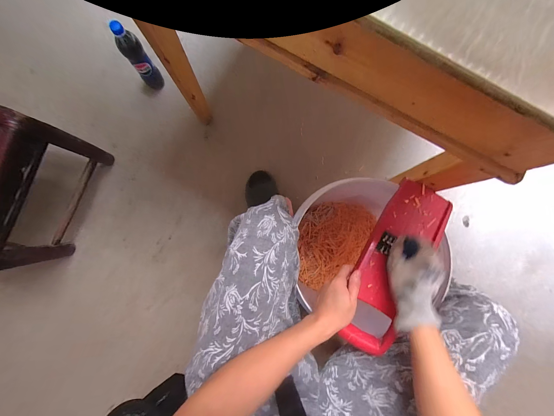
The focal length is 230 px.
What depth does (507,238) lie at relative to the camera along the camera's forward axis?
791mm

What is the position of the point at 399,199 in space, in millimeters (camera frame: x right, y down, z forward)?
(223, -15, 427)

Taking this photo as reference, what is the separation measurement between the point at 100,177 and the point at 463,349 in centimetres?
96.2

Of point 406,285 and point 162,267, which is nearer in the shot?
point 406,285

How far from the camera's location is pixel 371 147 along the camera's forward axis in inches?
31.07

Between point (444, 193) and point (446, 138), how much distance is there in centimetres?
62.3

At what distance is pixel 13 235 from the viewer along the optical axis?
55.6cm

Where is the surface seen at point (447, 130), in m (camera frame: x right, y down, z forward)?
(0.208, -0.094, 0.286)

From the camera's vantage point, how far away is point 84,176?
68.6cm

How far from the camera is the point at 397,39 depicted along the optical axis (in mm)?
152

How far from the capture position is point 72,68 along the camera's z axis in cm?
79.3

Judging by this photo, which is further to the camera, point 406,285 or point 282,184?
point 282,184

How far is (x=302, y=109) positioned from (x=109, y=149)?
63.5cm

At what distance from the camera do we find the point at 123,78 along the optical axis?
0.785 meters

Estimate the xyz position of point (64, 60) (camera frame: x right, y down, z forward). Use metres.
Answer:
(-0.722, -0.499, 0.795)

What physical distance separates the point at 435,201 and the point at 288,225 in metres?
0.287

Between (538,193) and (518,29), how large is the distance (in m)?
0.971

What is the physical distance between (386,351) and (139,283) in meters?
0.733

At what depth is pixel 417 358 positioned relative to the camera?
326mm

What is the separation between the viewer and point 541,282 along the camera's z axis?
781mm
